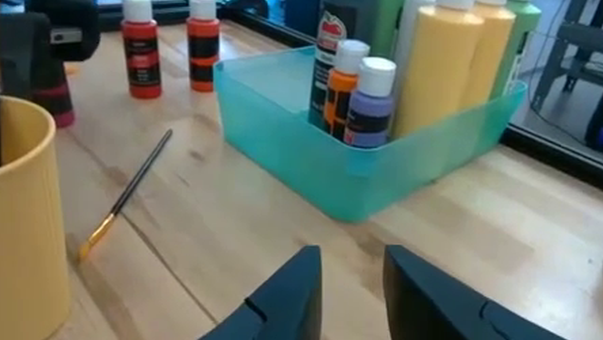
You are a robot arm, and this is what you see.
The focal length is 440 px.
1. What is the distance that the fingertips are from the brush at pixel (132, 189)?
My estimate: 269 millimetres.
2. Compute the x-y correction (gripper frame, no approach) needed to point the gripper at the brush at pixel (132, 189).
Go 152 millimetres to the left and 59 millimetres down.
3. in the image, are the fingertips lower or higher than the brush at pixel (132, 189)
In the image, the fingertips appear lower than the brush at pixel (132, 189).
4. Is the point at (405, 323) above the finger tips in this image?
No.
